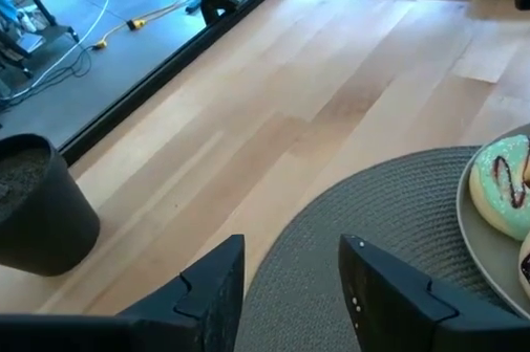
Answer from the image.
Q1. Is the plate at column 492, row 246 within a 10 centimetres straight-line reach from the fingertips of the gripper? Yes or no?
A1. No.

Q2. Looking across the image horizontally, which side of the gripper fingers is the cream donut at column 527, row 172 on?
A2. Right.

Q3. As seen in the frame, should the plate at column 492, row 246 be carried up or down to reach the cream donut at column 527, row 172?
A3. Up.

